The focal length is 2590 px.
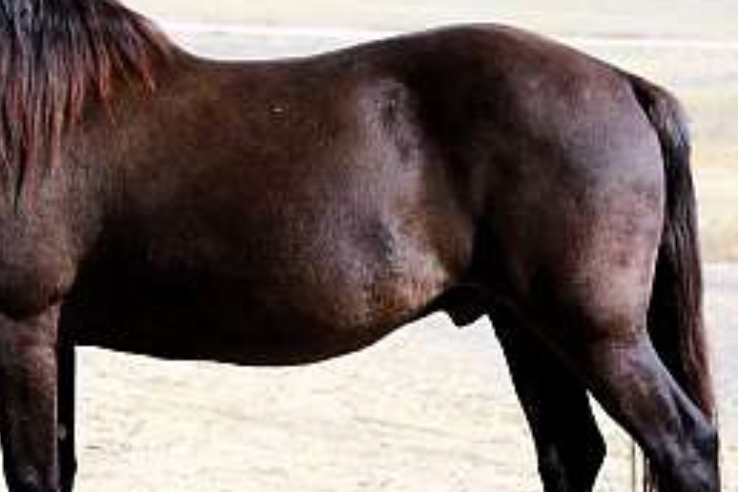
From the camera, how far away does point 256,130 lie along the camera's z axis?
7.53 metres

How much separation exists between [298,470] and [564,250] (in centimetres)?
530

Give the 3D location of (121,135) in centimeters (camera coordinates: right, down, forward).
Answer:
(-73, -32, 760)

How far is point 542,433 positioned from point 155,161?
1.47 meters

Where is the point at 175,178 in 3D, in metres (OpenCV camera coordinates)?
(-0.56, -0.20, 7.52)

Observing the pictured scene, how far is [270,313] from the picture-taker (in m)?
7.48

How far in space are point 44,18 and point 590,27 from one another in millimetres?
69896

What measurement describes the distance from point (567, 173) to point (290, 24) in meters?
69.2

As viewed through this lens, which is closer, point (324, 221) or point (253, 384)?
point (324, 221)

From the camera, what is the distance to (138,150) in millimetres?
7576

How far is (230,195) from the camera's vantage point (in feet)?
24.5

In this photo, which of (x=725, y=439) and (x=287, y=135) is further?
(x=725, y=439)

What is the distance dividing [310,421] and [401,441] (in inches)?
28.9

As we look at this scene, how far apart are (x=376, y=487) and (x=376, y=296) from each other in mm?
4632

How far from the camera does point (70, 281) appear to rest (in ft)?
24.8

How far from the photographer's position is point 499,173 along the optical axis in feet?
23.9

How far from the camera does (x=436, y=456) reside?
42.2ft

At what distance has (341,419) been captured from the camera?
550 inches

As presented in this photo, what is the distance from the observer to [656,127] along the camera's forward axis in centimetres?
749

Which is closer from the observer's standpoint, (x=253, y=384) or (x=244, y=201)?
(x=244, y=201)

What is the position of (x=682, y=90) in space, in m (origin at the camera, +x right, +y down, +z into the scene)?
(6.38, -3.19, 53.34)
